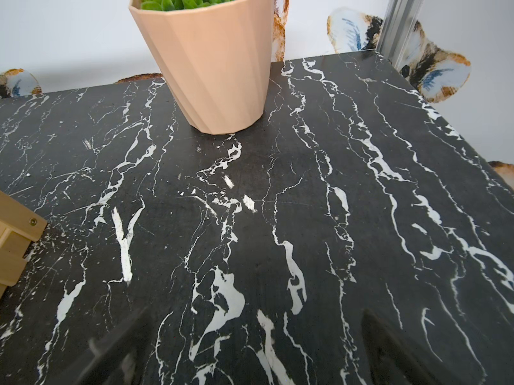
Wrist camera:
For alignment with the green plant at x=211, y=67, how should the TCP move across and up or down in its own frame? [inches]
1.7 inches to the left, then 3.8 inches up
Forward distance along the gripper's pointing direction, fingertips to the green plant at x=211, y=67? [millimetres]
162 millimetres
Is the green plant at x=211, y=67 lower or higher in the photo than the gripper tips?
higher
